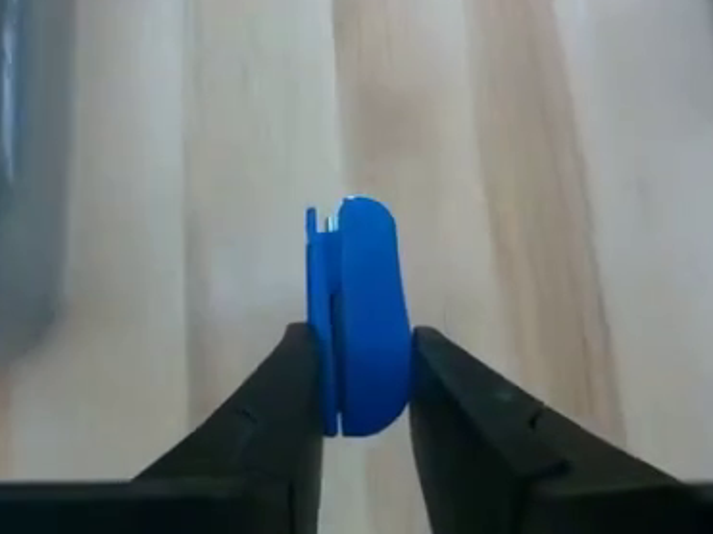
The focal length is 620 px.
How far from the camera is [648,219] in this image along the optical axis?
23.5cm

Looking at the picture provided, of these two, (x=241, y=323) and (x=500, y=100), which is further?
(x=500, y=100)

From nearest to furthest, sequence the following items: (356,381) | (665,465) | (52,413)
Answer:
(356,381), (52,413), (665,465)

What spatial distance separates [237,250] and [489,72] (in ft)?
0.386

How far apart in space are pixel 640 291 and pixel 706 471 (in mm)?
62

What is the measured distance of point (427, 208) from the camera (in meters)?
0.215

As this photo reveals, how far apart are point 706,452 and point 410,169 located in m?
0.137

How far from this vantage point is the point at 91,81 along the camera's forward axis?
0.198 m

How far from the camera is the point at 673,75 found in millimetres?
254

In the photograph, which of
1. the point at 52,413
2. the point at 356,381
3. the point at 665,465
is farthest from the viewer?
the point at 665,465

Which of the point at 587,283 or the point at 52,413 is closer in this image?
the point at 52,413

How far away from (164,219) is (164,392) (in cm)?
5.3

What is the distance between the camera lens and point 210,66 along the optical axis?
21.0cm

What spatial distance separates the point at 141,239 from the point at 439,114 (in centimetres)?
11.3

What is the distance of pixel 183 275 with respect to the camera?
0.622 feet

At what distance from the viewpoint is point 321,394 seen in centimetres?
9.1

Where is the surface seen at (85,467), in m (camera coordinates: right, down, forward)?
(-0.076, 0.056, 0.170)

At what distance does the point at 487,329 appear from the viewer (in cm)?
21.0

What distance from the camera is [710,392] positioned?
22.3 centimetres

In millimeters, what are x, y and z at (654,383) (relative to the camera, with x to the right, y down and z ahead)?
(100, 39, 219)

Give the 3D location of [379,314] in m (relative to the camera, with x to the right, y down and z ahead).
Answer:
(0.003, 0.007, 0.099)

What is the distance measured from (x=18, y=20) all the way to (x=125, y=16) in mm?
35

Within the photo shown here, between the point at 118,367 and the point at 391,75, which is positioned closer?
the point at 118,367
